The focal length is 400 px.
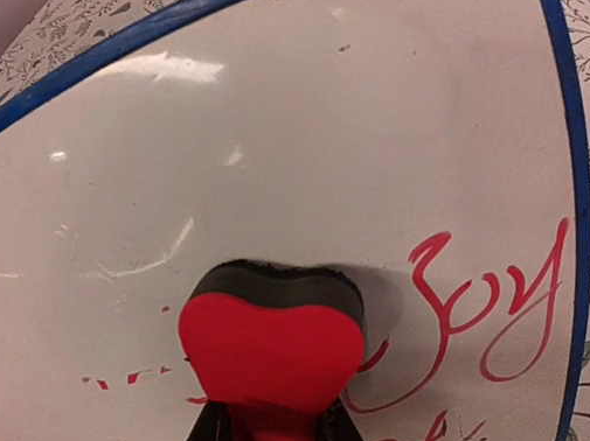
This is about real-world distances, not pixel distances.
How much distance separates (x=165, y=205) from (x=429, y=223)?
2.36 inches

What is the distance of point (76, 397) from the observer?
0.114 metres

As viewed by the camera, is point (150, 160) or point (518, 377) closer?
point (150, 160)

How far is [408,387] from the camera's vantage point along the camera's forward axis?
110 millimetres

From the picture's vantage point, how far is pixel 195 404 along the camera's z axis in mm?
113

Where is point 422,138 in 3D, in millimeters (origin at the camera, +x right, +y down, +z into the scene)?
(27, -17, 80)

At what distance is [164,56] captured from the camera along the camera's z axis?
7.2 centimetres

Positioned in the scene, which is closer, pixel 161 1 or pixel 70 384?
pixel 70 384

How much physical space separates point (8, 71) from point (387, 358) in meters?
0.563

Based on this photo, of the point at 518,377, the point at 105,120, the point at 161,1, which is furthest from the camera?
the point at 161,1

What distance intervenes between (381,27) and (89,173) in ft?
0.232

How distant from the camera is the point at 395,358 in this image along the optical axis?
105 mm

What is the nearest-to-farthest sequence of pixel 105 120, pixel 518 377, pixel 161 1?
pixel 105 120
pixel 518 377
pixel 161 1

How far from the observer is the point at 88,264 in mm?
93

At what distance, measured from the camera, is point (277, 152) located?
8.1 centimetres

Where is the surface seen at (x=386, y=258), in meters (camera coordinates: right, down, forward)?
(0.021, 0.009, 0.091)

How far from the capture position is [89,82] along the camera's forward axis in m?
0.074

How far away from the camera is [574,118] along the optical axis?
7.8cm

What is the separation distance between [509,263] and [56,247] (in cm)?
11.7

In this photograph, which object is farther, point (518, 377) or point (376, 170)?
point (518, 377)

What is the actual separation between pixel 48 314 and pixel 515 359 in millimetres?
142

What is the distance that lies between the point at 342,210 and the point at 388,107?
0.024m

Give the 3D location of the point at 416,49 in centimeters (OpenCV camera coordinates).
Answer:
(2.5, -3.4, 7.2)
